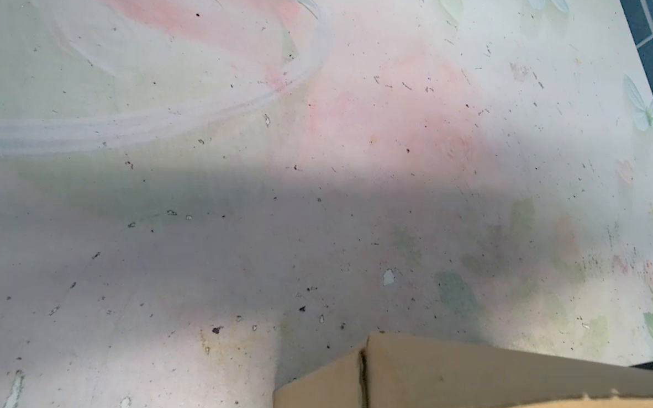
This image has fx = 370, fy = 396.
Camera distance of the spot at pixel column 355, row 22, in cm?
34.2 cm.
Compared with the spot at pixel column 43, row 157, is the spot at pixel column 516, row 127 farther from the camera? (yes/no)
Yes.
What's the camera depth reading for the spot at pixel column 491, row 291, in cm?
30.3 cm.
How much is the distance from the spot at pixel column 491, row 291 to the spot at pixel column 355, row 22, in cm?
25.0 cm.
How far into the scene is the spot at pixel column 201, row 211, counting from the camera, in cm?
24.3 cm.
